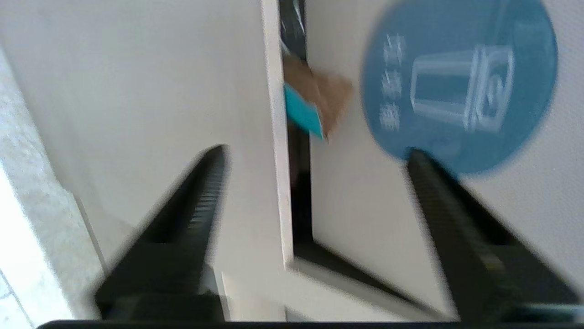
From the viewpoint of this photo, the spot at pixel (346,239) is 22.5 cm away.
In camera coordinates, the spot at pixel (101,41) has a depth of 28.6 cm.
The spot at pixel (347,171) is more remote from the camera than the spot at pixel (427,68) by 5.7 cm.
